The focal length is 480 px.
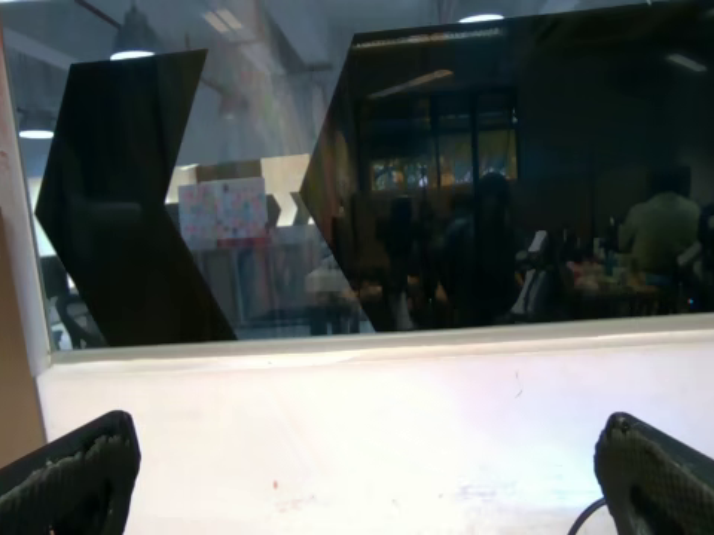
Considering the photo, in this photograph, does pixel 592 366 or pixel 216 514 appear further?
pixel 216 514

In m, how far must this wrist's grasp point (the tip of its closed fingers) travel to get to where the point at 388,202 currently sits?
0.612

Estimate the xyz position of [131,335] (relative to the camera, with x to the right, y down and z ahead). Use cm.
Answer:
(-35.0, 10.5, 75.2)

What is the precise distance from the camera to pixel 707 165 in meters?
0.641

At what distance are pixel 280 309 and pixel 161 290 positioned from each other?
7.32 inches

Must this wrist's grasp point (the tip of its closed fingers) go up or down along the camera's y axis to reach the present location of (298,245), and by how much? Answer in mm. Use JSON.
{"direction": "up", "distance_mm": 65}

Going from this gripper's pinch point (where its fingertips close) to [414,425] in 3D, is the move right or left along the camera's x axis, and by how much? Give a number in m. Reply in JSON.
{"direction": "right", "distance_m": 0.080}

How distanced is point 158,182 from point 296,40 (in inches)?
11.28

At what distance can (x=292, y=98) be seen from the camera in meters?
0.685

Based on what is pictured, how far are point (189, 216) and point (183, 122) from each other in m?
0.135

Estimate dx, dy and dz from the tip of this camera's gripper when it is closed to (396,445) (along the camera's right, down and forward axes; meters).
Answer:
(0.056, 0.220, 0.593)

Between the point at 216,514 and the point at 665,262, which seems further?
the point at 216,514

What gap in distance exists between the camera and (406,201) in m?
0.689

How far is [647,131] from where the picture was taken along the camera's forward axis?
0.643 m

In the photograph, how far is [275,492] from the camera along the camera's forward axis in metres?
0.714

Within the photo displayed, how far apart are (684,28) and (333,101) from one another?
0.472m

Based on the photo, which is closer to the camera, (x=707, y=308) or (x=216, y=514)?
(x=707, y=308)

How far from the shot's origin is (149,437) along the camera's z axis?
71.9 cm

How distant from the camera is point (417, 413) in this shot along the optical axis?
2.230ft

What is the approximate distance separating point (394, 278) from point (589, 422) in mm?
335

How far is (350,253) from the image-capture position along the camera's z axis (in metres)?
0.707

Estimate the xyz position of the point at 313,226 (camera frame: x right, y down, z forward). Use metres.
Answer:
(-0.064, -0.060, 0.707)

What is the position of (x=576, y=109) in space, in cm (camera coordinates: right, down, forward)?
(29.8, -21.5, 64.9)

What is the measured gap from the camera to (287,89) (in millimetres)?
684

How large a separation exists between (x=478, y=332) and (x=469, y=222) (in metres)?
0.158
